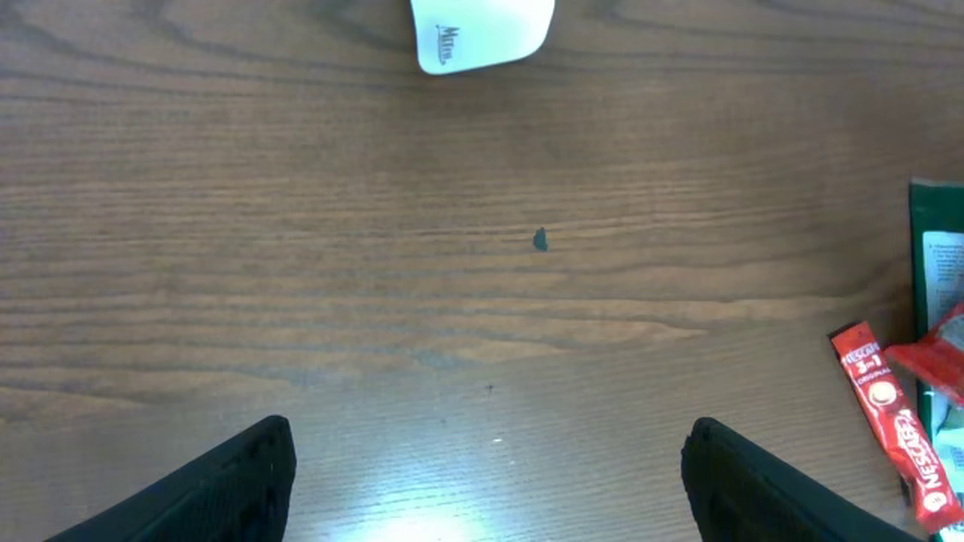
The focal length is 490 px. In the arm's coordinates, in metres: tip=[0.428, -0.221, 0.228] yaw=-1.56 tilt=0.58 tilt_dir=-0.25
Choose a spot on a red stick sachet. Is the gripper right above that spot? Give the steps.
Red stick sachet: pixel (898, 429)
Where the gripper would land: (423, 359)
Error right in the image ≈ 0.344 m
Error up in the image ≈ -0.052 m
Image right, in the arm's axes = (cos(yaw), sin(yaw)) = (cos(-1.56), sin(-1.56)) = (0.011, -1.000)
Image up, in the arm's axes = (-sin(yaw), cos(yaw)) = (1.000, 0.011)
Move = error right × image right + error up × image up = 0.344 × (0.011, -1.000) + (-0.052) × (1.000, 0.011) = (-0.048, -0.345) m
Target = tip + move = (0.428, -0.221) + (-0.048, -0.345) = (0.380, -0.566) m
Distance to move = √((-0.048)² + (-0.345)²) = 0.348 m
Lined up (within 0.02 m)? 0.348 ≥ 0.02, so no
